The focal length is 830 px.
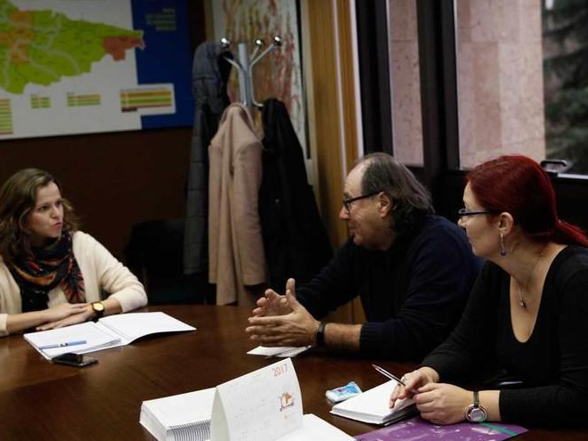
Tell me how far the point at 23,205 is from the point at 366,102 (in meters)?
1.77

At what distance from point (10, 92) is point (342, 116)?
1.93 m

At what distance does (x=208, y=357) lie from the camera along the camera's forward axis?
2267 millimetres

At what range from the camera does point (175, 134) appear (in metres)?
5.15

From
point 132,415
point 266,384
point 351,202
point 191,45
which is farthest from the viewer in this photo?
point 191,45

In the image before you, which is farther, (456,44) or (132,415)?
(456,44)

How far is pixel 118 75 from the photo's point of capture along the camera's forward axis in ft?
16.2

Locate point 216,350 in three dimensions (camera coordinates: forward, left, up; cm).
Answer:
(233, 22, -36)

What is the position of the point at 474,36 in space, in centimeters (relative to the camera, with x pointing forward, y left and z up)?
(384, -84, 86)

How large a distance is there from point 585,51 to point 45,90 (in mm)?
2944

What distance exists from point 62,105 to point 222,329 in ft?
8.82

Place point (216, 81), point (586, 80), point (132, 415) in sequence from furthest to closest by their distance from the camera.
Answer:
point (216, 81)
point (586, 80)
point (132, 415)

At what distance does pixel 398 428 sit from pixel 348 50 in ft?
8.66

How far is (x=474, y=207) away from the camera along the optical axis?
188 cm

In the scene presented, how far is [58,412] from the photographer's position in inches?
75.9

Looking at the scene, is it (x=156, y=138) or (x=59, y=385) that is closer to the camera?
(x=59, y=385)

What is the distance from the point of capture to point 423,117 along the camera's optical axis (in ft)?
12.3

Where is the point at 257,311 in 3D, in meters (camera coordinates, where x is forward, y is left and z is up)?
(2.34, 0.10, -0.26)

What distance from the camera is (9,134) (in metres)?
4.71

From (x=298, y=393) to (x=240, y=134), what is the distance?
99.3 inches

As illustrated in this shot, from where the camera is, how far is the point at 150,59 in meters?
5.05

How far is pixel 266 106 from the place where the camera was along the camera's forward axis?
4.09 meters

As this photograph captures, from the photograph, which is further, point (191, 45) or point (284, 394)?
point (191, 45)
